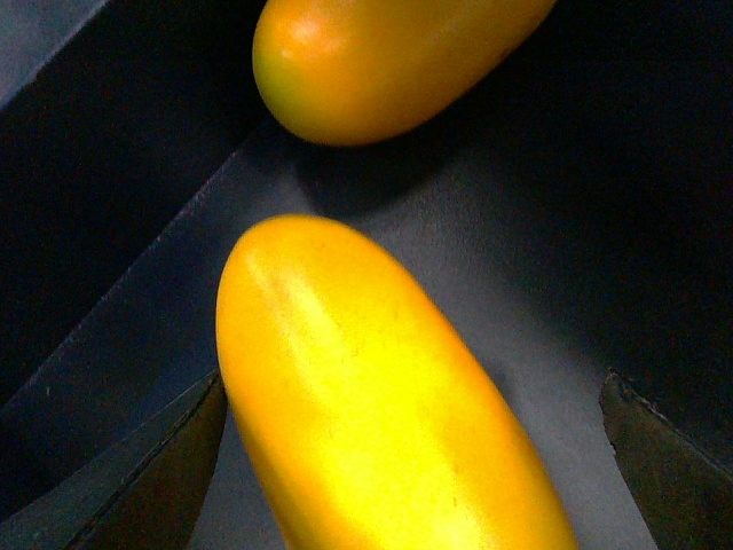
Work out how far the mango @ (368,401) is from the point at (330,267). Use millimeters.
Approx. 28 millimetres.
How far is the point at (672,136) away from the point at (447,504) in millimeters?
Approx. 148 millimetres.
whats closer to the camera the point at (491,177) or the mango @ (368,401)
The mango @ (368,401).
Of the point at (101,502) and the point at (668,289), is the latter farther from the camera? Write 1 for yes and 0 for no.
1
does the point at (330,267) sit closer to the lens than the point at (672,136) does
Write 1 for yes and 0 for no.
1
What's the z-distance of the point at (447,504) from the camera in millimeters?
Approx. 74 millimetres.
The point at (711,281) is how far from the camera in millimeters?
Approx. 143 millimetres.
